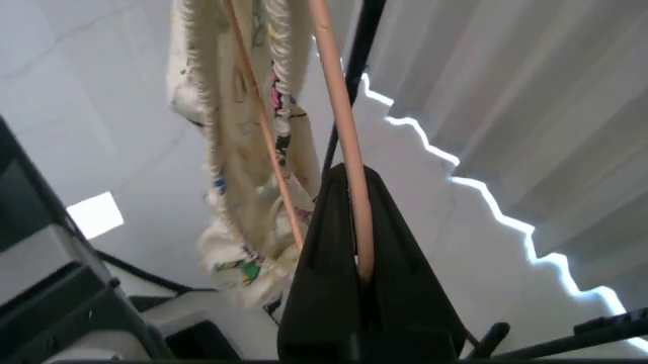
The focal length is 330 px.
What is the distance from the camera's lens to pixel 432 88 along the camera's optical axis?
1.279 metres

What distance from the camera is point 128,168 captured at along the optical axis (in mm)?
1180

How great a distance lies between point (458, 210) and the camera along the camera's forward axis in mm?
1310

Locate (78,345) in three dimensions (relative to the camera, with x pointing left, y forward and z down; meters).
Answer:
(0.229, 0.303, 0.154)

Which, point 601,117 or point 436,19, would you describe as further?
point 436,19

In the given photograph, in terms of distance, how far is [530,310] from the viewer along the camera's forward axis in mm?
1115

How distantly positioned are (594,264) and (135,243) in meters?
1.485

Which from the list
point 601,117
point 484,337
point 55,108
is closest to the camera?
point 601,117

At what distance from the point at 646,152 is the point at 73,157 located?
1772 millimetres

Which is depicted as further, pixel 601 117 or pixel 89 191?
pixel 89 191

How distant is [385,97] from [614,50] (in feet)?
2.630

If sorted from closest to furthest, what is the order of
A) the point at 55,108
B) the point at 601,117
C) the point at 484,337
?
the point at 601,117, the point at 484,337, the point at 55,108

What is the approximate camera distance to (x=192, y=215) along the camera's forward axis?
1119 mm

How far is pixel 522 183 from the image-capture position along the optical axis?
3.716 ft

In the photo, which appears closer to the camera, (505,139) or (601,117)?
(601,117)

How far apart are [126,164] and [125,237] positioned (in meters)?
0.297

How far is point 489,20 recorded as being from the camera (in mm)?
1007

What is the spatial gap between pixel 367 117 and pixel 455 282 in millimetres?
795

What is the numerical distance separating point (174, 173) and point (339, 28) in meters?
0.956

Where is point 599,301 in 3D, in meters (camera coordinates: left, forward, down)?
(-0.936, 1.086, 0.406)

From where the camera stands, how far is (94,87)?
1.361 metres

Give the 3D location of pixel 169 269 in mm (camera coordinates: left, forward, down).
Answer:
(469, 1001, 271)

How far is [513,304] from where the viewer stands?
3.682ft
